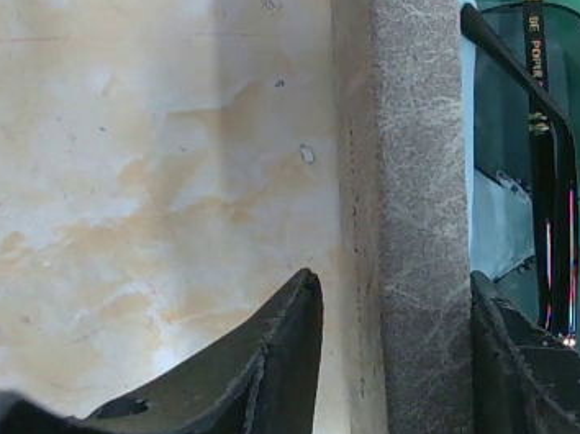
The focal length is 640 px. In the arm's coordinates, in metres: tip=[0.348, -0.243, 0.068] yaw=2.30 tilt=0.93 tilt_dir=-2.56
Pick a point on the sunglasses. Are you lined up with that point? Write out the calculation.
Sunglasses: pixel (551, 189)
Spot straight below the gripper: (391, 287)
Offset right in the picture ≈ 0.050 m
Offset up in the picture ≈ 0.025 m
Picture right, in the arm's axes = (cos(yaw), sin(yaw)) = (cos(2.30), sin(2.30)) = (-0.666, 0.746)
Picture up, in the arm's axes = (-sin(yaw), cos(yaw)) = (-0.746, -0.666)
Move = offset right · picture right + offset up · picture up = 0.050 · (-0.666, 0.746) + 0.025 · (-0.746, -0.666) = (-0.052, 0.021) m
Target = tip + move = (0.348, -0.243) + (-0.052, 0.021) = (0.296, -0.222) m
Length of the move = √((-0.052)² + 0.021²) = 0.056 m
Lined up (within 0.02 m)? 0.056 ≥ 0.02, so no
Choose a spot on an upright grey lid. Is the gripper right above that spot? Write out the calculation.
Upright grey lid: pixel (403, 140)
Spot straight below the gripper: (391, 287)
Offset right in the picture ≈ -0.004 m
Offset up in the picture ≈ 0.029 m
Picture right, in the arm's axes = (cos(yaw), sin(yaw)) = (cos(2.30), sin(2.30)) = (-0.666, 0.746)
Picture up, in the arm's axes = (-sin(yaw), cos(yaw)) = (-0.746, -0.666)
Move = offset right · picture right + offset up · picture up = -0.004 · (-0.666, 0.746) + 0.029 · (-0.746, -0.666) = (-0.019, -0.022) m
Target = tip + move = (0.348, -0.243) + (-0.019, -0.022) = (0.329, -0.265) m
Length of the move = √((-0.019)² + (-0.022)²) = 0.029 m
Lined up (within 0.02 m)? 0.029 ≥ 0.02, so no
